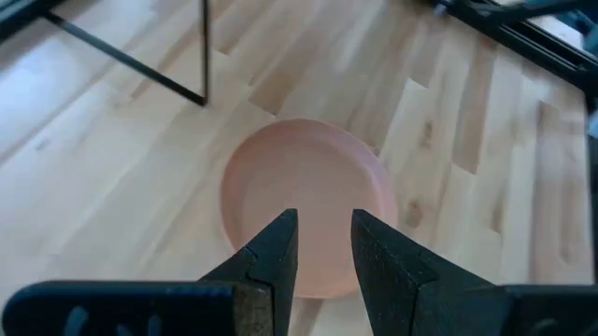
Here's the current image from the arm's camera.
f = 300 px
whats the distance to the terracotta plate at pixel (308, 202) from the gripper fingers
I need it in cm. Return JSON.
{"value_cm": 21.7}

